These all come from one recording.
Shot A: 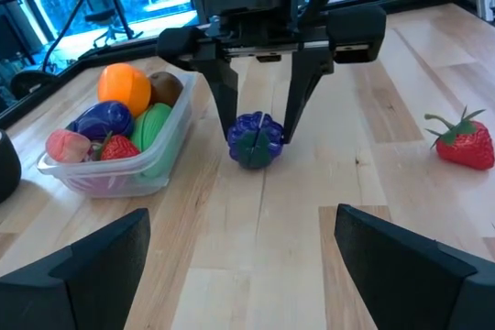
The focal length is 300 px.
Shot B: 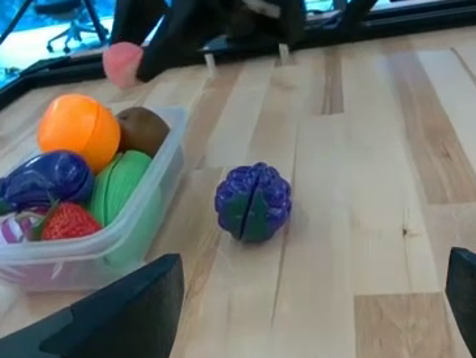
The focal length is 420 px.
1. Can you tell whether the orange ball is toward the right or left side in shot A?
left
